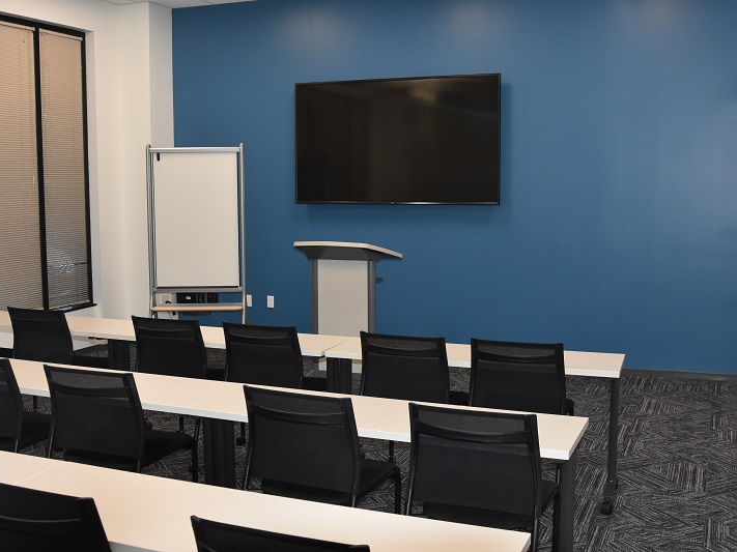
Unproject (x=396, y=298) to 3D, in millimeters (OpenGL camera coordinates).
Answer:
(267, -218, -8051)

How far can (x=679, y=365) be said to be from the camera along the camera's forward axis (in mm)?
7210

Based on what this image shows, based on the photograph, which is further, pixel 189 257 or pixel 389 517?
pixel 189 257

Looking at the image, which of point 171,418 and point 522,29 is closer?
point 171,418

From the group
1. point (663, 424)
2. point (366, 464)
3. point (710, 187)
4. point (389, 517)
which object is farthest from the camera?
point (710, 187)

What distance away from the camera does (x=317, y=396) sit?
10.1 feet

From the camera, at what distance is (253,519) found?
2375mm

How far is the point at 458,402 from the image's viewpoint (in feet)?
15.0

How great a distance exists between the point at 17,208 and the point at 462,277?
4077mm

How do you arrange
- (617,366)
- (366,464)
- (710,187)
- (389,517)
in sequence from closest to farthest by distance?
(389,517), (366,464), (617,366), (710,187)

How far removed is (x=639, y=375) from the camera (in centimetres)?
730

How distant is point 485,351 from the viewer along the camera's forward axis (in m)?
4.10

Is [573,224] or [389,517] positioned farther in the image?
[573,224]

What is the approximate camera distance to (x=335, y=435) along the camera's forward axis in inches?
124

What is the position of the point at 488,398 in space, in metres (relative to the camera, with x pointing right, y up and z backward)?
(0.59, -0.60, -4.13)

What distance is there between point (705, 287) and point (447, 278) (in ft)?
7.28

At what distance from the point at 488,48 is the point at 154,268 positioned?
3.69m

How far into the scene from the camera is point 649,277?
7206 mm

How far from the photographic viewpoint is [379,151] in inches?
308

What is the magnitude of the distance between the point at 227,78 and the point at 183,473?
4.85 meters

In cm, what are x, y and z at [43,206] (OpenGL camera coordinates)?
(-303, 65, -781)

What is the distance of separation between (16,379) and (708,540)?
10.6 feet

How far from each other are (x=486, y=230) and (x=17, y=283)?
4268 millimetres
